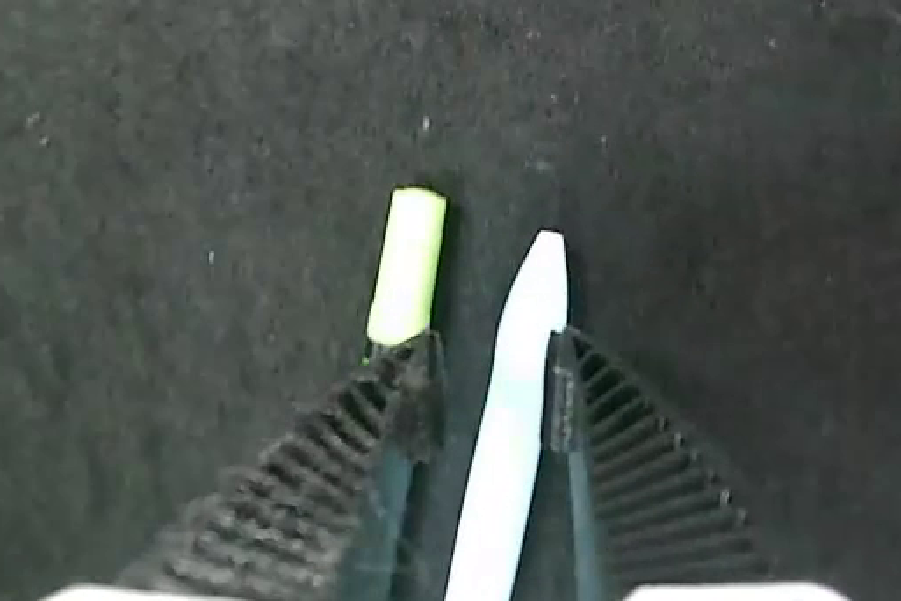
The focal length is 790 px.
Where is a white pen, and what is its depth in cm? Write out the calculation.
Position in the image: (510, 406)
Edge pixels: (473, 456), (537, 469)
Span in the image = √((537 − 473)² + (469 − 456)²) = 65 px
Real span ≈ 1.1 cm
Depth = focal length × real span ÷ span in the image = 790 × 1.1 ÷ 65 = 13.4 cm
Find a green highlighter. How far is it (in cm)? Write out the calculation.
Position in the image: (410, 264)
Edge pixels: (380, 262), (438, 273)
Span in the image = √((438 − 380)² + (273 − 262)²) = 59 px
Real span ≈ 1.0 cm
Depth = focal length × real span ÷ span in the image = 790 × 1.0 ÷ 59 = 13.4 cm
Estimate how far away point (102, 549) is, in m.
0.155
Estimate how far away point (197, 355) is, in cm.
14.9
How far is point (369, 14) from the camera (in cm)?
13.8
